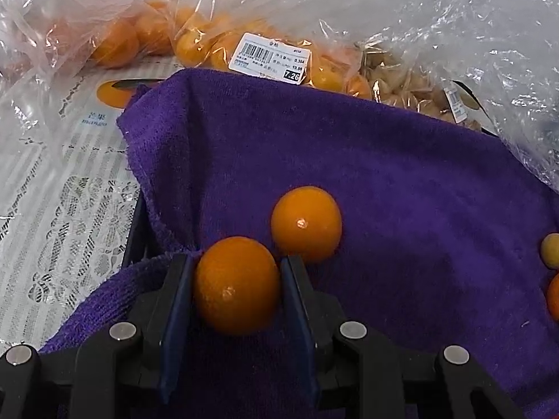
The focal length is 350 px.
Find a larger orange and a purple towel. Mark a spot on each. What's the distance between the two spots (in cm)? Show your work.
Larger orange: pixel (236, 277), depth ≈ 10.7 cm
Purple towel: pixel (435, 262), depth ≈ 17.4 cm
Offset across the image ≈ 11.5 cm
Depth offset = 17.4 - 10.7 = 6.7 cm
Total distance = √(offset across the image² + depth offset²) = √(11.5² + 6.7²) = 13.3 cm
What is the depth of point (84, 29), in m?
0.22
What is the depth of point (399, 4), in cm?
27.8
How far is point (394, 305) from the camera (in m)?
0.15
